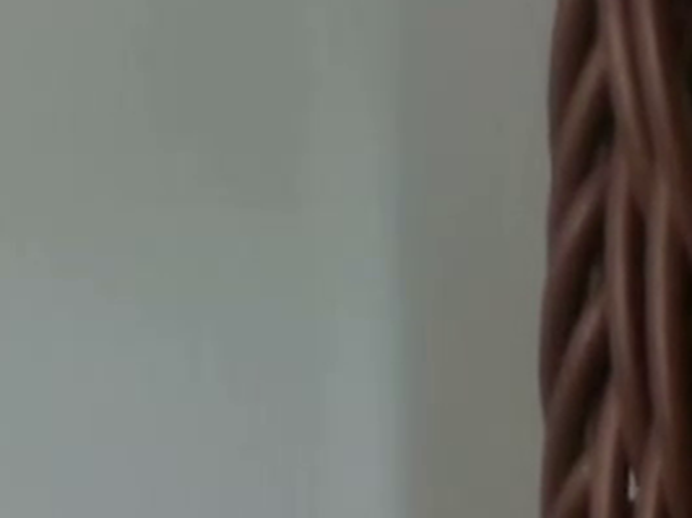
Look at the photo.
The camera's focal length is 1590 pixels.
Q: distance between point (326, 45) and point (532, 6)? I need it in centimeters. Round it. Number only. 4
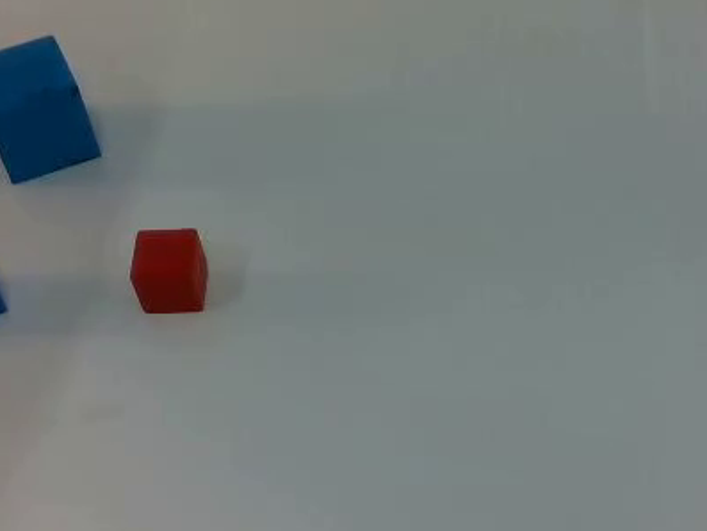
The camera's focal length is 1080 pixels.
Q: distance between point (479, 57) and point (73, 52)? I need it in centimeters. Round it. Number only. 25
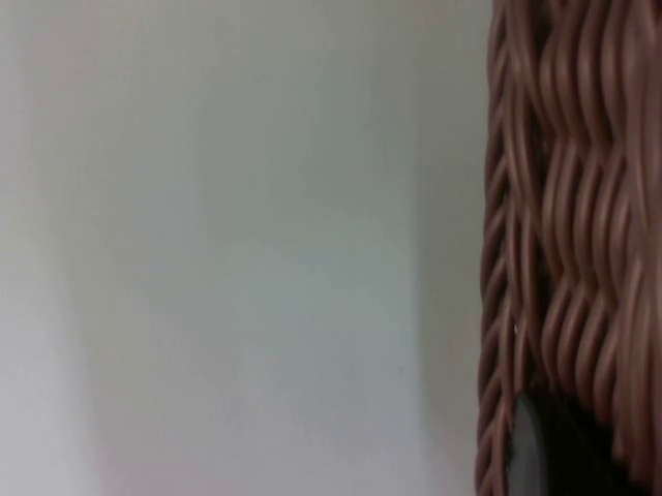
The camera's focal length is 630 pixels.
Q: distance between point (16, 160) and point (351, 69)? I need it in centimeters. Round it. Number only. 11
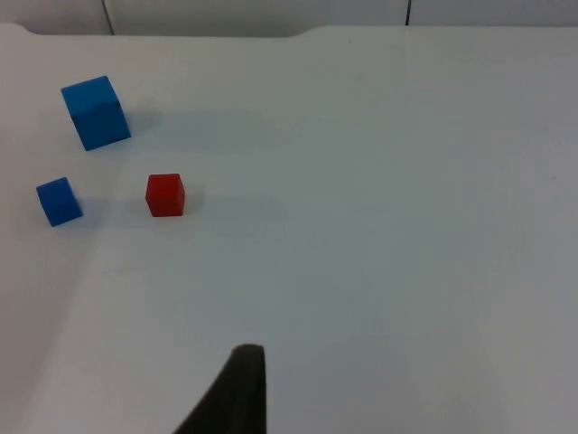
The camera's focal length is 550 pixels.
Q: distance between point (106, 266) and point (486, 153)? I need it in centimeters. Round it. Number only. 39
